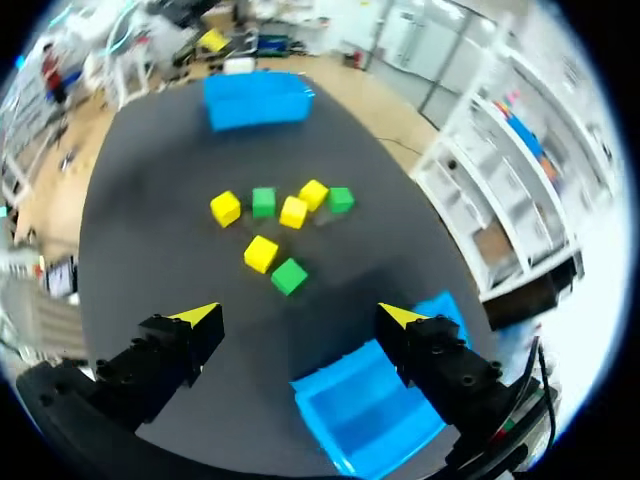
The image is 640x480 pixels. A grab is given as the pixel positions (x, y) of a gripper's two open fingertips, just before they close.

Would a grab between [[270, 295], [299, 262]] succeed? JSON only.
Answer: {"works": true}

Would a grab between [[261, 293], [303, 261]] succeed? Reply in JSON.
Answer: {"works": true}

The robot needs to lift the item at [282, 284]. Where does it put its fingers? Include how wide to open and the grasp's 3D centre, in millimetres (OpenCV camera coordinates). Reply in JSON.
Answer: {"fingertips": [[275, 303], [299, 258]], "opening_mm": 67, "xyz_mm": [-25, 56, 254]}

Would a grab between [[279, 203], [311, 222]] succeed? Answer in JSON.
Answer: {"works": true}

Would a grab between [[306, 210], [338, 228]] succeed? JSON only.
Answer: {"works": false, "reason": "finger_hits_object"}

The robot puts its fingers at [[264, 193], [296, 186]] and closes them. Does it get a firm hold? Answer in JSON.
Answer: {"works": false, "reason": "finger_hits_object"}

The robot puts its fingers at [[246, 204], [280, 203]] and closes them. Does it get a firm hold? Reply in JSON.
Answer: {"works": true}

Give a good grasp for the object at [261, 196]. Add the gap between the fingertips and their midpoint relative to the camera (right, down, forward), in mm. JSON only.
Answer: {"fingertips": [[248, 220], [278, 194]], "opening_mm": 62, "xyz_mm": [-63, -39, 297]}

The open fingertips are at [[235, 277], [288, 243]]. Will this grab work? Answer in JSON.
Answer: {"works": true}

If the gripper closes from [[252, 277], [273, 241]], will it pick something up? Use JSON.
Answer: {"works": true}

